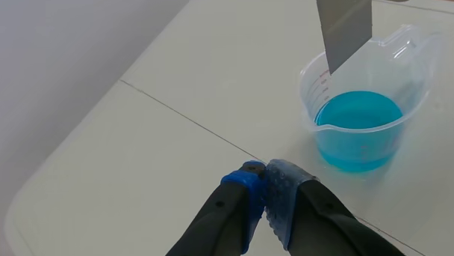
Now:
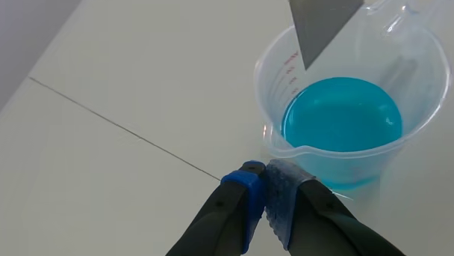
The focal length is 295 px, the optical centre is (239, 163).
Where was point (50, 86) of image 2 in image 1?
[136, 86]
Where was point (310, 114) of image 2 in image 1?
[336, 116]
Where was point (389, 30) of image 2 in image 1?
[396, 57]
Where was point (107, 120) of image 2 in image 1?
[178, 113]
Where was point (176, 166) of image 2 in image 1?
[230, 149]
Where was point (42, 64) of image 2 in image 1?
[131, 69]
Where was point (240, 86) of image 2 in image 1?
[285, 94]
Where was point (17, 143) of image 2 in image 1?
[107, 126]
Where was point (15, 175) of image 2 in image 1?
[104, 149]
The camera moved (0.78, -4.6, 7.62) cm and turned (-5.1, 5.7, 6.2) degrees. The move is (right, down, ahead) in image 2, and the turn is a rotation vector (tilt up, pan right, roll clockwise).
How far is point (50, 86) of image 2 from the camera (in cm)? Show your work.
Same point in image 1: (136, 86)
Lens distortion: small
Without the rotation = (136, 86) rotated by (5.1, -5.7, -6.2) degrees = (89, 67)
Disparity in x = 89 - 50 = 39 px
Pixels from centre = 89 - 239 = -150 px
Depth = (focal length * move right - pixels from centre * move ahead) / disparity = (295 * 0.78 - (-150) * 7.62) / 39 = (230.1 - (-1143)) / 39 = 1373.1 / 39 = 35.2 cm
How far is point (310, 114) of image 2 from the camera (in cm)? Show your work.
Same point in image 1: (336, 116)
Lens distortion: small
Without the rotation = (336, 116) rotated by (5.1, -5.7, -6.2) degrees = (299, 82)
Disparity in y = 82 - 114 = -32 px
Pixels from centre = 82 - 163 = -81 px
Depth = (focal length * move down - pixels from centre * move ahead) / disparity = (295 * (-4.6) - (-81) * 7.62) / (-32) = (-1357 - (-617.22)) / (-32) = -739.78 / (-32) = 23.1 cm
